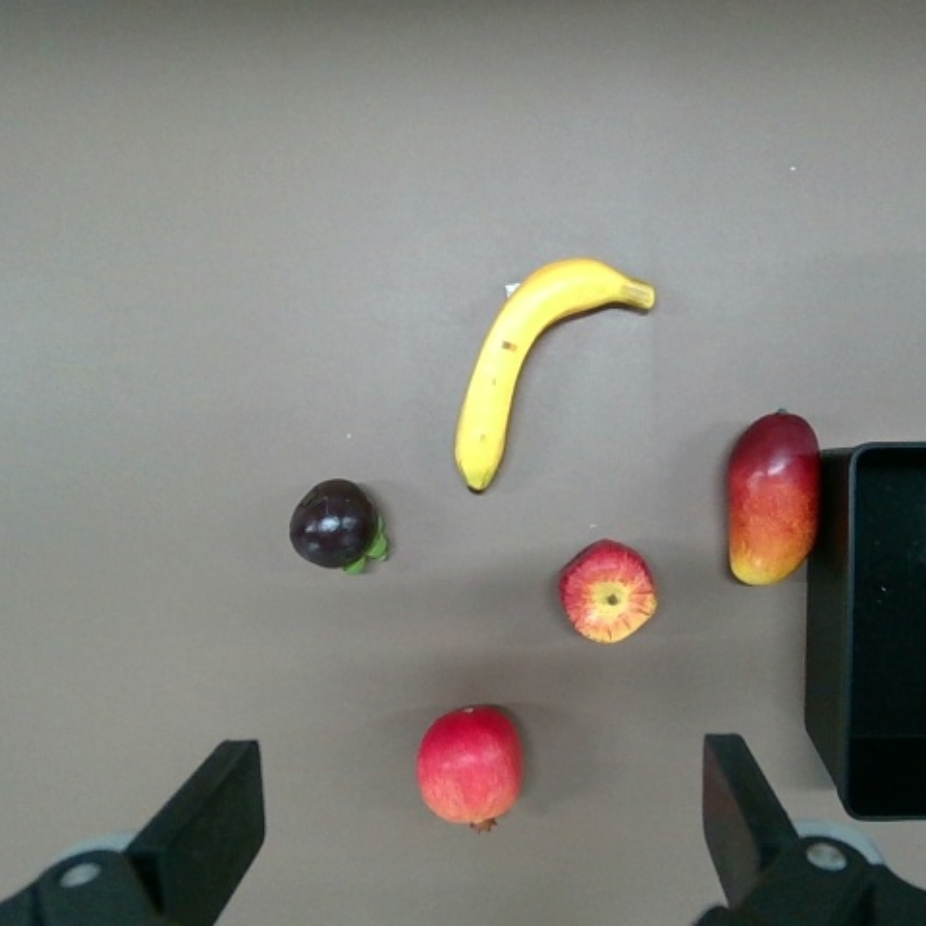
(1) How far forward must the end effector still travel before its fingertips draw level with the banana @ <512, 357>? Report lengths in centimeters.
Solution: Around 35.9 cm to go.
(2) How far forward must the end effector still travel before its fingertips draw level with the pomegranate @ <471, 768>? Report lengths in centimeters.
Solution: Around 32.9 cm to go.
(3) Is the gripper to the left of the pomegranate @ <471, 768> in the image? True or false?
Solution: False.
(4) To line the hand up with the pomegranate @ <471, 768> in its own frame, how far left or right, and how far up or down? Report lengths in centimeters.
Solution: The gripper should go 3.3 cm left and 16.9 cm down.
